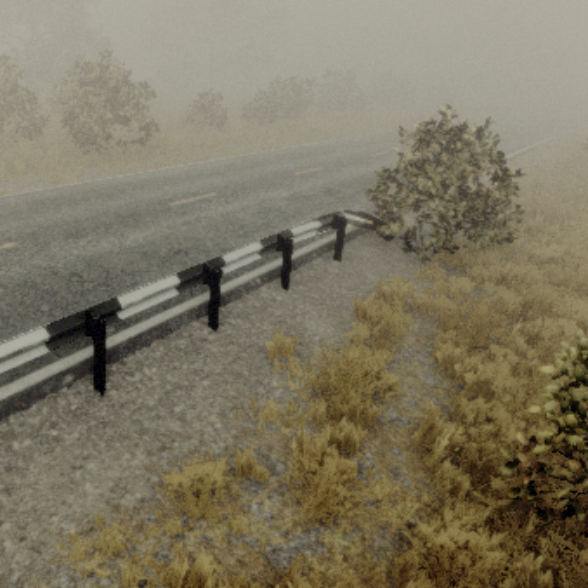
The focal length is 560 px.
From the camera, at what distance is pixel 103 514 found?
181 inches

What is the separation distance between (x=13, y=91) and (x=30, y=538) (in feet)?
63.5

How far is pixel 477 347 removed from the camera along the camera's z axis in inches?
327

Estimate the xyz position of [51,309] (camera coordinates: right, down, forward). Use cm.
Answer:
(-327, 22, 716)

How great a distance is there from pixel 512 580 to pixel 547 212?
12.4m

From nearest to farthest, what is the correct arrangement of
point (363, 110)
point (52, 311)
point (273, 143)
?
point (52, 311)
point (273, 143)
point (363, 110)

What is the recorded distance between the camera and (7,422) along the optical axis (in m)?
5.33

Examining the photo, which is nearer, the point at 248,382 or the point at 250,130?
the point at 248,382

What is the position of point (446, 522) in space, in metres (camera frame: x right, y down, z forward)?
(1.10, 1.68, 4.82)

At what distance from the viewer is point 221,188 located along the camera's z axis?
14.5 meters

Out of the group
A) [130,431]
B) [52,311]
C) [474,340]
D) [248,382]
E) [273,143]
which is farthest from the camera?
[273,143]

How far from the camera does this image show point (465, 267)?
11218mm

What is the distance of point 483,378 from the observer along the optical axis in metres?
7.09

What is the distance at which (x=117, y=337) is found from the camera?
6861 millimetres

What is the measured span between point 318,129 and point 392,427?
26.1m

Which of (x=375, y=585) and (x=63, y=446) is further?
(x=63, y=446)

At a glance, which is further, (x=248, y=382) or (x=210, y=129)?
(x=210, y=129)

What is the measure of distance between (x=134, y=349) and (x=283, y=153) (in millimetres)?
15947

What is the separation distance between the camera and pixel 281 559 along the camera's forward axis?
4565 millimetres

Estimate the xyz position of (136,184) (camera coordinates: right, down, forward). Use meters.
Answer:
(-4.27, -2.95, 14.27)
